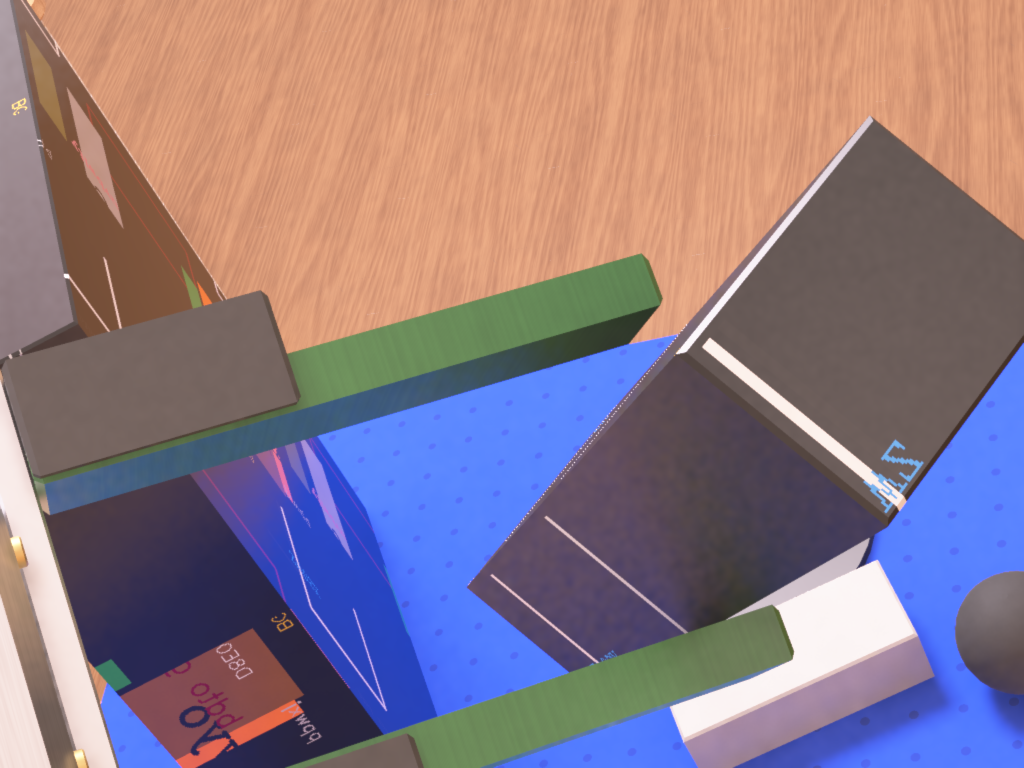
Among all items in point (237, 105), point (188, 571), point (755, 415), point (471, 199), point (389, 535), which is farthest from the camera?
point (237, 105)

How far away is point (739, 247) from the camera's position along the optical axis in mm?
2154

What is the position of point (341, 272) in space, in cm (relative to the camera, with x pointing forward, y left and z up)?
(238.6, 19.8, 12.9)

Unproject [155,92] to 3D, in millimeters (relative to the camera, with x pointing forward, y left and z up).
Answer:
(2824, 490, 401)

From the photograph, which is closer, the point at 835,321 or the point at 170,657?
the point at 835,321

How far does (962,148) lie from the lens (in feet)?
6.98

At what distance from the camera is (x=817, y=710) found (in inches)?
27.04

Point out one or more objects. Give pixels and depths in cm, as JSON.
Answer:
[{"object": "box", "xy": [774, 414], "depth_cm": 26.3}]

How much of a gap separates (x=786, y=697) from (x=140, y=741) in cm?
27.4

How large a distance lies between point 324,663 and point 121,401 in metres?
0.30

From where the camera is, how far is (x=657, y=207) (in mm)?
2249

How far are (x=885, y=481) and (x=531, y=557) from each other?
0.13 metres

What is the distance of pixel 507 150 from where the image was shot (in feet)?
7.96

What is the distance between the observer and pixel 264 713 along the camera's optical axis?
618 millimetres

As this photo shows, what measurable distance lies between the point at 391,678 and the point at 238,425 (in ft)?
1.27

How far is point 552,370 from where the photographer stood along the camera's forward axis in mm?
866

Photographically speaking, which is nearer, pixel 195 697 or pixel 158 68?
pixel 195 697

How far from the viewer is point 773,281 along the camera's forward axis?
0.27m
